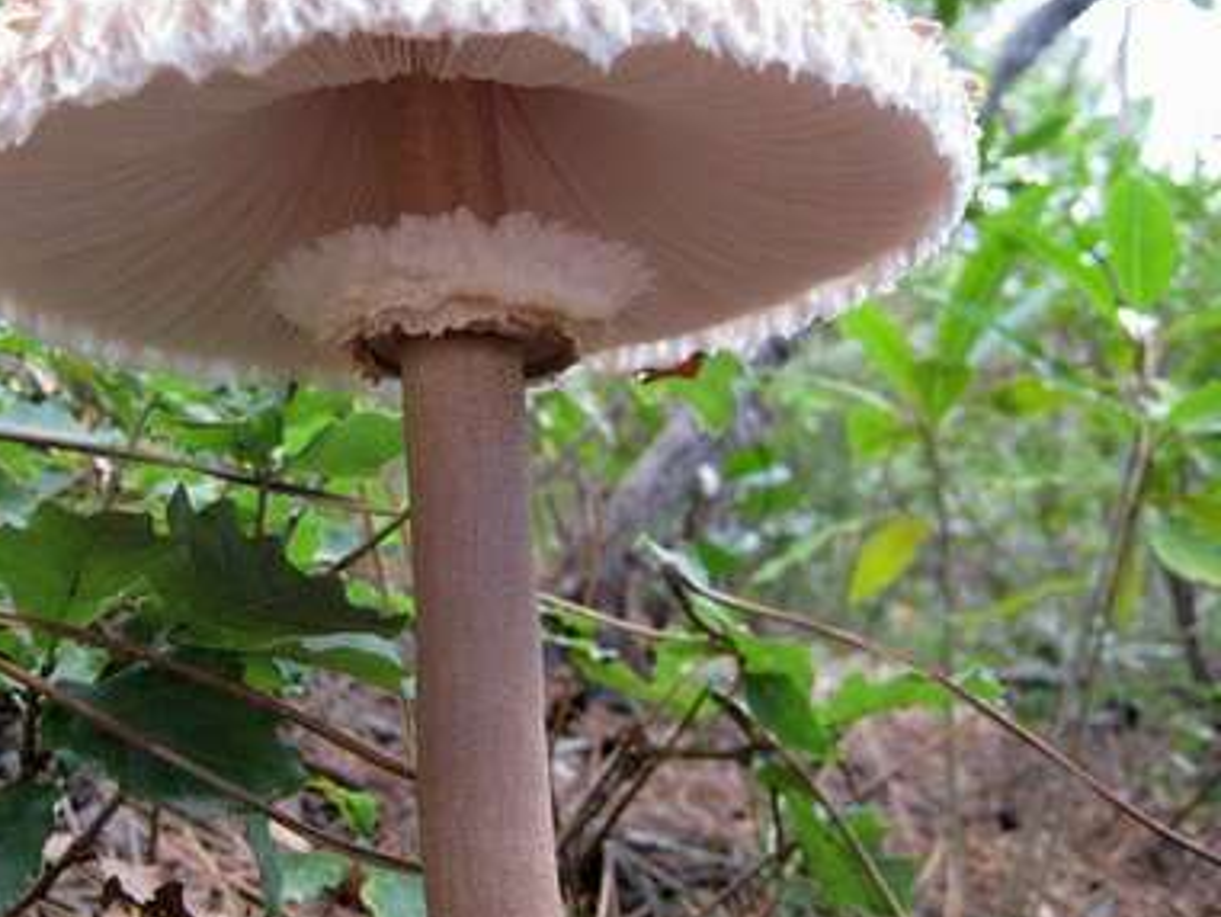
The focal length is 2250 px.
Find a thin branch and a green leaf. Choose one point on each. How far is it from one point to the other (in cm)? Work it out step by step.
Thin branch: pixel (94, 719), depth ~ 37.1 cm
Green leaf: pixel (181, 732), depth ~ 37.6 cm
Offset across the image ~ 1.4 cm
Depth offset = 37.6 - 37.1 = 0.5 cm
Distance = sqrt(offset across the image**2 + depth offset**2) = sqrt(1.4**2 + 0.5**2) = 1.5 cm
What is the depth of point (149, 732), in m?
0.373
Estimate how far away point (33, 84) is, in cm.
32.4
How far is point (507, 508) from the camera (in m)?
0.389
